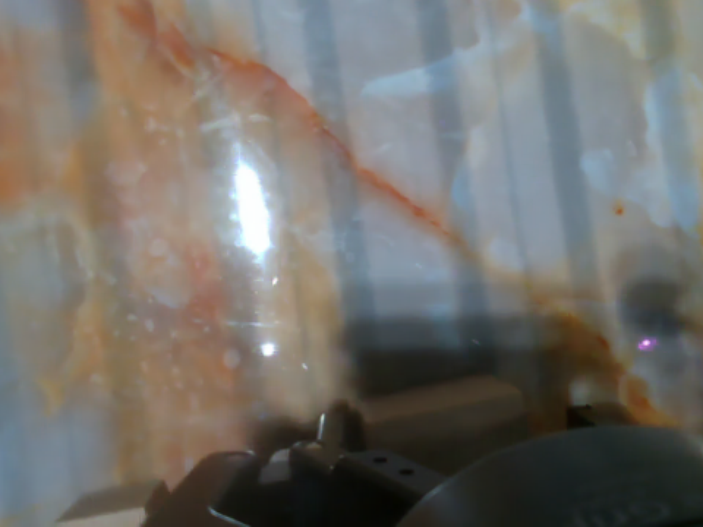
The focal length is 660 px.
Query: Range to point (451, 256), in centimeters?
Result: approximately 25.9 cm
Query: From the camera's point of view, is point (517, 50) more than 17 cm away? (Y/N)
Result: Y
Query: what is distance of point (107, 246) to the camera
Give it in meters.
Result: approximately 0.248 m
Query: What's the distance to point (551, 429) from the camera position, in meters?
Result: approximately 0.261 m
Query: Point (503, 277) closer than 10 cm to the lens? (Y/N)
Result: N
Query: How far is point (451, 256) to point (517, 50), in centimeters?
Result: approximately 8.6 cm
